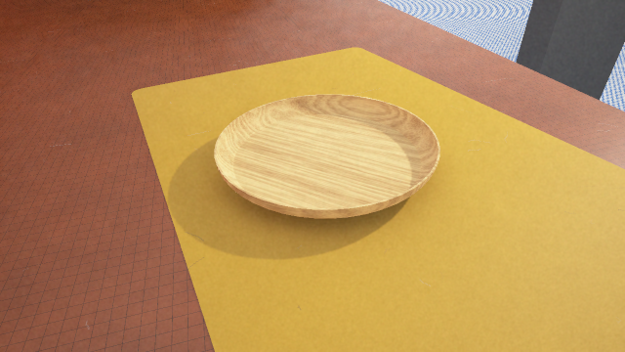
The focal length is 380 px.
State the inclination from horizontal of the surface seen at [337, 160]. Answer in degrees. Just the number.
0
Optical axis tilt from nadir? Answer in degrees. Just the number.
55
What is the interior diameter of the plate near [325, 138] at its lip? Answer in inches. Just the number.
7
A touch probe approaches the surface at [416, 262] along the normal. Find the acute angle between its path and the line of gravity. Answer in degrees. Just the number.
0
